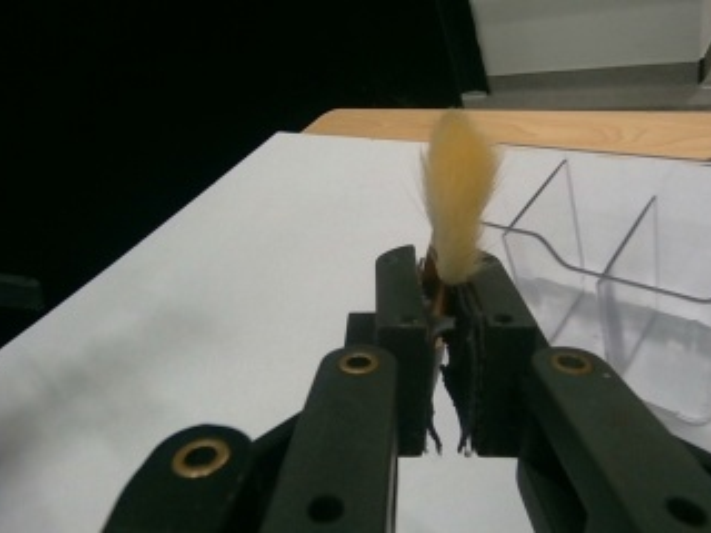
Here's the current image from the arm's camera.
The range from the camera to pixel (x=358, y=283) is 38.3 centimeters.
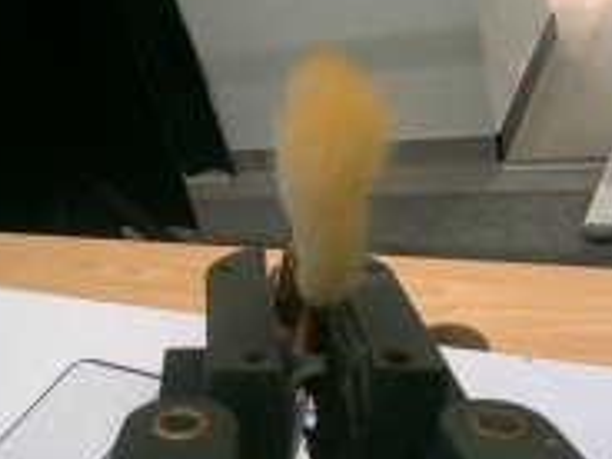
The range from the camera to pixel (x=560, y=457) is 6.6 centimeters.
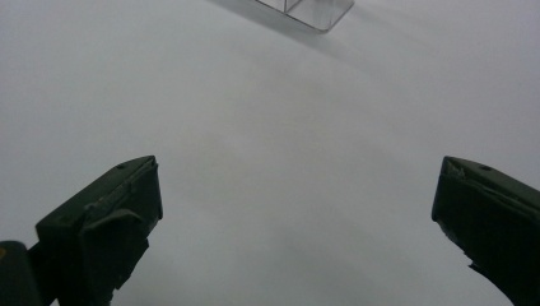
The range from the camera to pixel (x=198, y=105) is 20.9 centimeters.
